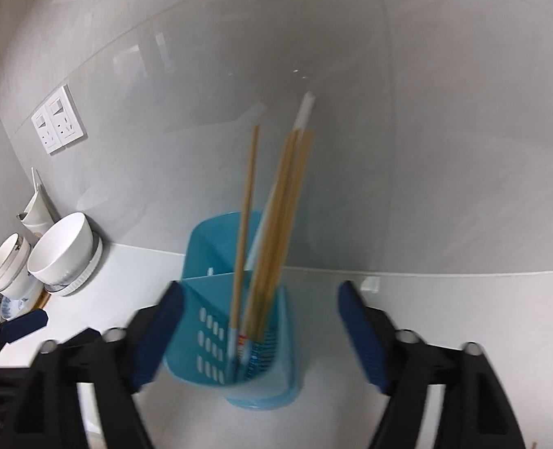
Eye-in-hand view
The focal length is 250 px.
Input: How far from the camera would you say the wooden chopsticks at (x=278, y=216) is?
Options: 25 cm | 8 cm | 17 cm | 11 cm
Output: 17 cm
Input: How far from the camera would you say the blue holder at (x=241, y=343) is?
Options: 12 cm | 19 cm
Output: 19 cm
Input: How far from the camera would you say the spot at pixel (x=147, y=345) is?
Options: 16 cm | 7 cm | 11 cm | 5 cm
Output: 7 cm
